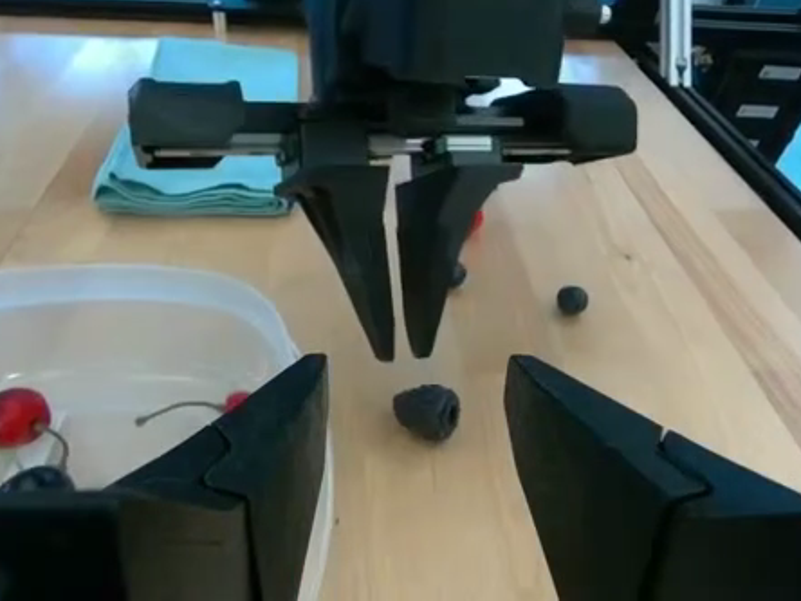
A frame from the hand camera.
Because of the red berry located at (x=15, y=410), which side of the frame is the safe lane, right or left?
=> right
In the camera's view, which way would the red berry located at (x=15, y=410) need to slide to line up with the dark berry located at (x=424, y=403): left or right?
=> right
